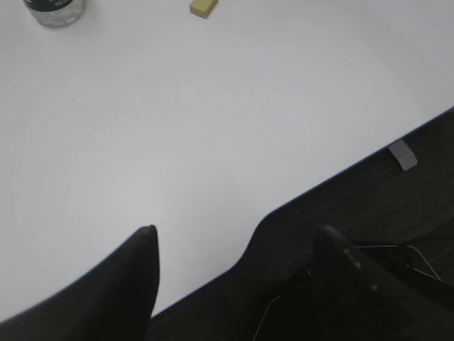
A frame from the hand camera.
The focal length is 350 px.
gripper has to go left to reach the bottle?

yes

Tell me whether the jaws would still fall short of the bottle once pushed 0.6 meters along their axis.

no

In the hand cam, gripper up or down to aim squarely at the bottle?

up

